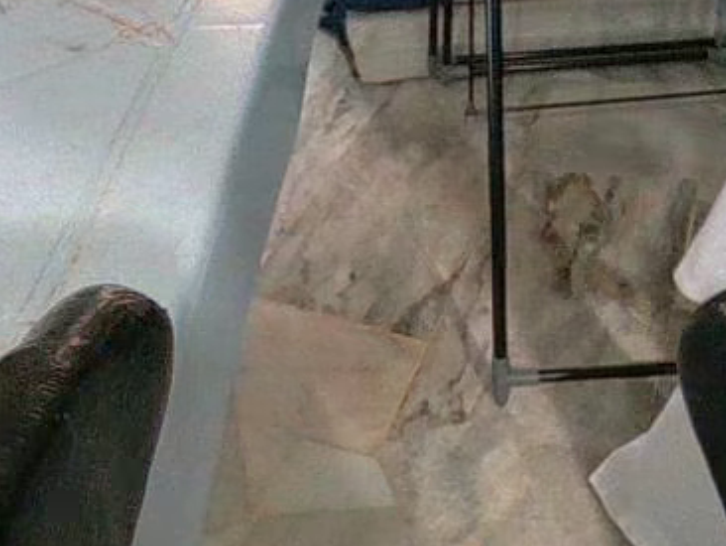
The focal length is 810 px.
the surface at (223, 276) distance to camera:
20 cm
farther target (the surface at (528, 276), the surface at (530, 404)):
the surface at (528, 276)
the surface at (320, 461) depth estimate:
103 cm
the surface at (292, 271) to the surface at (320, 461) dist:
37 cm
